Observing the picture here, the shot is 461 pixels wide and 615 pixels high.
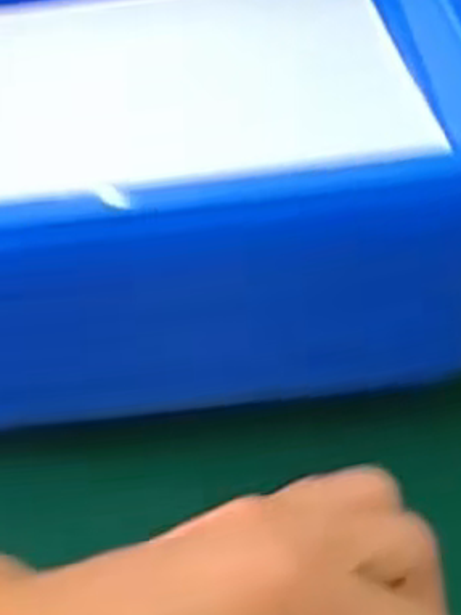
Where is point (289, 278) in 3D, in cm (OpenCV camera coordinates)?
(1.8, -0.8, 35.6)

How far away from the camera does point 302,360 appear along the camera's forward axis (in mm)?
375

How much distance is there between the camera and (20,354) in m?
0.359

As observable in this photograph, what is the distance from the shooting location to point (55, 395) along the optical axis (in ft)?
1.217

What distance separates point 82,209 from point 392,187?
89 millimetres

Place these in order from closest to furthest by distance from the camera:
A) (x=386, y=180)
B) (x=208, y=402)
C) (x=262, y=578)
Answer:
(x=262, y=578) < (x=386, y=180) < (x=208, y=402)

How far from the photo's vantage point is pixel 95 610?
0.269 metres

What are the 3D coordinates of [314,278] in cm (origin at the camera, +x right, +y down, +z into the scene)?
(2.5, -0.8, 35.7)

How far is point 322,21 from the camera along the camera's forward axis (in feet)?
1.574

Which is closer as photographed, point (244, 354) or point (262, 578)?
point (262, 578)

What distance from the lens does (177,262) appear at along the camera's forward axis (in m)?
0.346

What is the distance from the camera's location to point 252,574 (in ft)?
0.867

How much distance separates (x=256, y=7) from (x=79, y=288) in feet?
0.564

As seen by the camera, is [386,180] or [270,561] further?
[386,180]

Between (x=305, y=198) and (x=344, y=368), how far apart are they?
6.8 cm

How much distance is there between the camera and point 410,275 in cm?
36.0

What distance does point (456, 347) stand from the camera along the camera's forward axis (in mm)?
379

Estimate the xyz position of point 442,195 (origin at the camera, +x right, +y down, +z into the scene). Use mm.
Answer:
(61, -32, 343)

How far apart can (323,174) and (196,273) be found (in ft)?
0.159

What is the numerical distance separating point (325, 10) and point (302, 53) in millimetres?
25

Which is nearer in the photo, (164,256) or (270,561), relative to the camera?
(270,561)

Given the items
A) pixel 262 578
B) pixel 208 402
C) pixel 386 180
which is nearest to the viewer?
pixel 262 578
